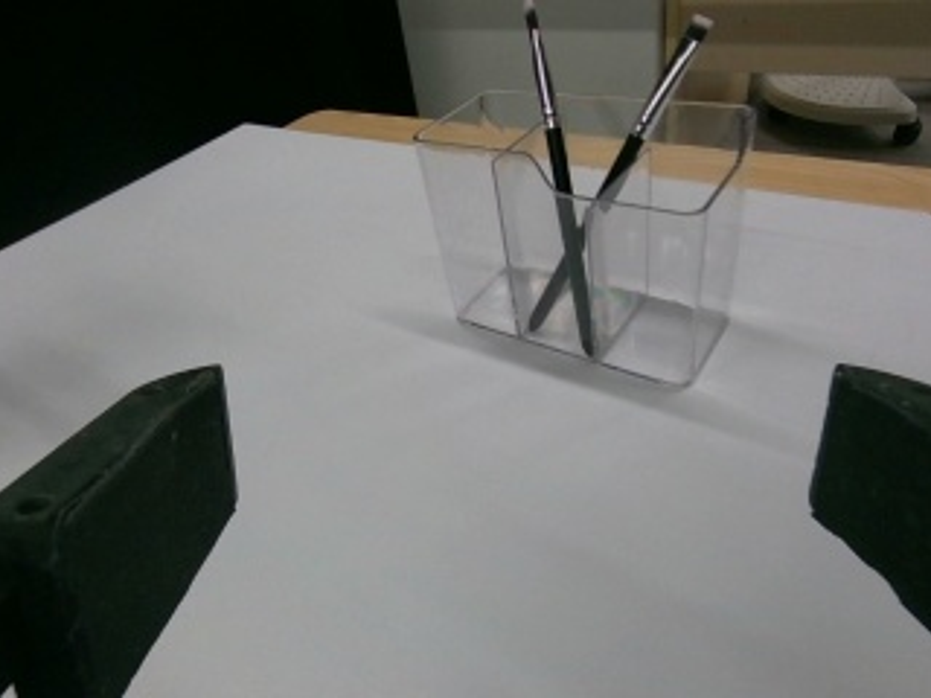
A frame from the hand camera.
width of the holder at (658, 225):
5 in
